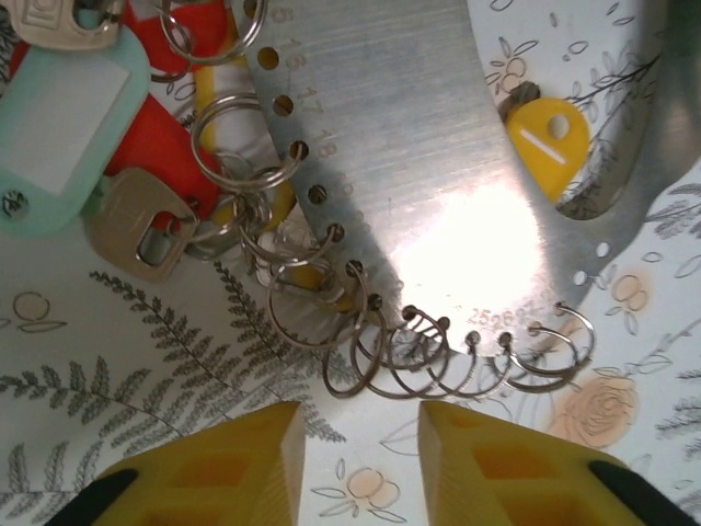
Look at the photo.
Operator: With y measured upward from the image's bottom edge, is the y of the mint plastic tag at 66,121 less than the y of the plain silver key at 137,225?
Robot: No.
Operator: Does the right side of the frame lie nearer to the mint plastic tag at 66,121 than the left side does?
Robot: No.
